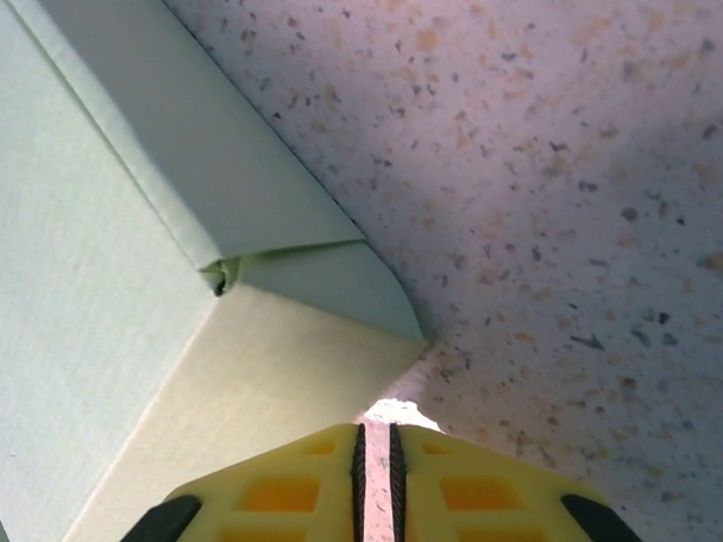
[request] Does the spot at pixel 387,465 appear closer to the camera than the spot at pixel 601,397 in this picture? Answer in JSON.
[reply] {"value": false}
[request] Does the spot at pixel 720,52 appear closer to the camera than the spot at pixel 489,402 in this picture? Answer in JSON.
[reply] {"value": true}
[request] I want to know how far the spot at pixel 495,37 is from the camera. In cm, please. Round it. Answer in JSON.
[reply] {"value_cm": 8}
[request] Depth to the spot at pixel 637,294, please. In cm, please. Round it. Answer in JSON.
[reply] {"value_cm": 7}
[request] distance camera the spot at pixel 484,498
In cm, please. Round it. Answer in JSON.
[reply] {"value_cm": 7}
